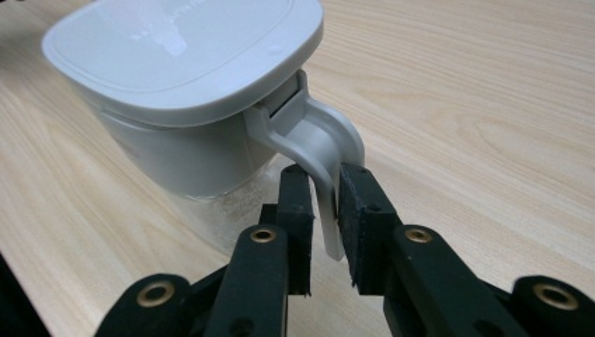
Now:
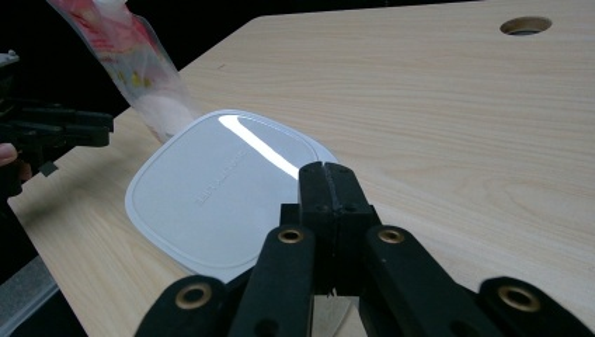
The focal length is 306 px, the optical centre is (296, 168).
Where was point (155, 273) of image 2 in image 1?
[75, 158]
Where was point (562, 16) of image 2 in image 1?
out of view
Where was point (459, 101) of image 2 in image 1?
[447, 36]
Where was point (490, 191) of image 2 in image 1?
[462, 125]
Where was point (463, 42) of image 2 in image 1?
out of view
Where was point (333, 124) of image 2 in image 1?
hidden
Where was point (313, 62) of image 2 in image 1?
out of view
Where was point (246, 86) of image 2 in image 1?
out of view
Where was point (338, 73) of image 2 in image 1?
out of view
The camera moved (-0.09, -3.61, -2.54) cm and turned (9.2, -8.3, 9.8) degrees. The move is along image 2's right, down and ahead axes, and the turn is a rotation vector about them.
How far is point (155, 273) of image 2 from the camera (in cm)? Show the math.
In image 1: (75, 158)
Lens distortion: small
Corrected for the turn = (75, 158) rotated by (-9.2, 8.3, -9.8) degrees = (139, 238)
Parallax in y = 238 - 273 = -35 px
Pixels from centre = 238 - 168 = 70 px
Depth = (focal length * move down - pixels from centre * move ahead) / parallax = (306 * (-3.61) - 70 * (-2.54)) / (-35) = (-1104.66 - (-177.8)) / (-35) = -926.86 / (-35) = 26.5 cm
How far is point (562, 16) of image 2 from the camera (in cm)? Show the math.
In image 1: out of view, so can't triangulate
Estimated depth: about 35.3 cm
